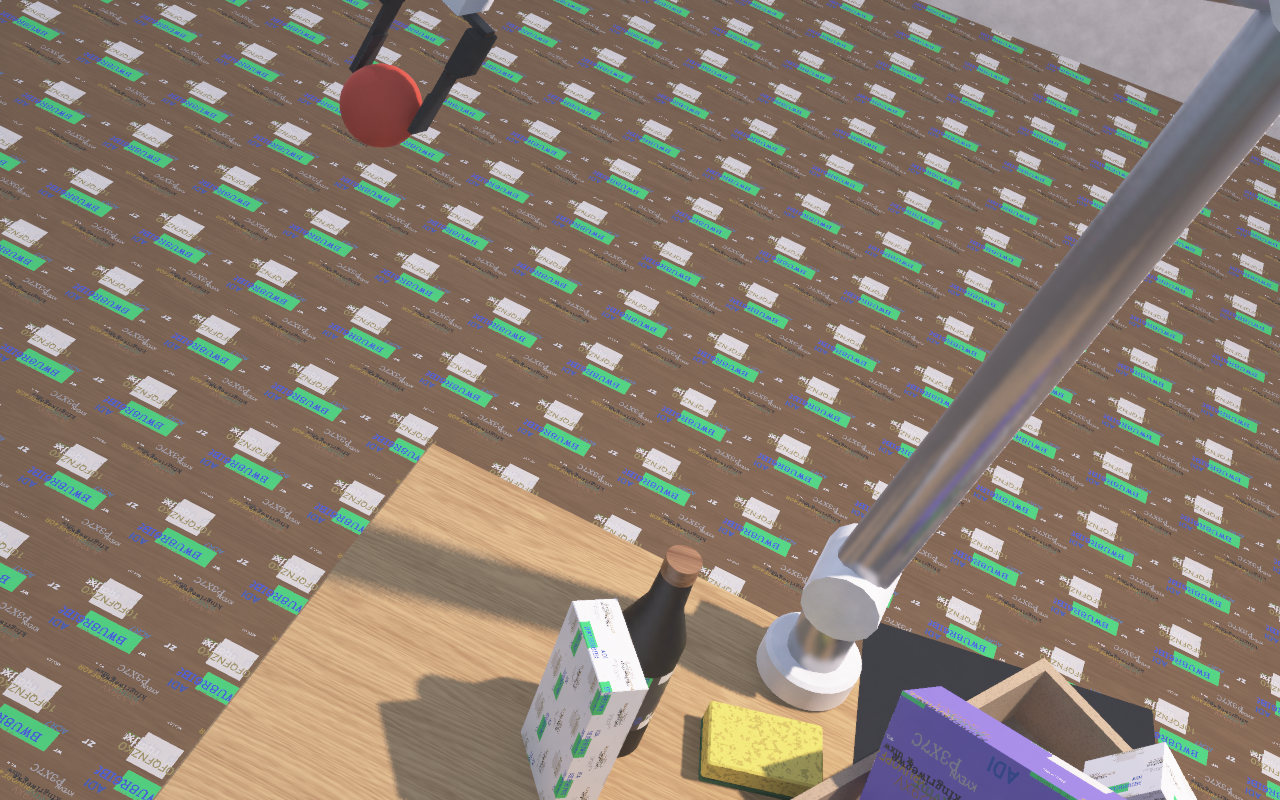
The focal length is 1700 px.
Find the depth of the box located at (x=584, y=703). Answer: From where the picture was taken, the box located at (x=584, y=703) is about 1.32 meters away.
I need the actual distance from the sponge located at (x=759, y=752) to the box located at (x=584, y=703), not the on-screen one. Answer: The Euclidean distance from the sponge located at (x=759, y=752) to the box located at (x=584, y=703) measures 0.23 meters.
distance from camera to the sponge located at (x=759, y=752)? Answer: The camera sees the sponge located at (x=759, y=752) at a depth of 1.48 meters.
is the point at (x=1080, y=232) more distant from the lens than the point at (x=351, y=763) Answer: yes
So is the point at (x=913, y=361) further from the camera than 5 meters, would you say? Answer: no
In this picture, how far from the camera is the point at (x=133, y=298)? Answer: As far as I can tell, the point at (x=133, y=298) is 3.02 meters from the camera.
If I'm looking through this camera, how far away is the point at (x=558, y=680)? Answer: As far as I can tell, the point at (x=558, y=680) is 1.38 meters from the camera.
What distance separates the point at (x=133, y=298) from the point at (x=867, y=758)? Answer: The point at (x=133, y=298) and the point at (x=867, y=758) sit about 1.97 meters from each other.
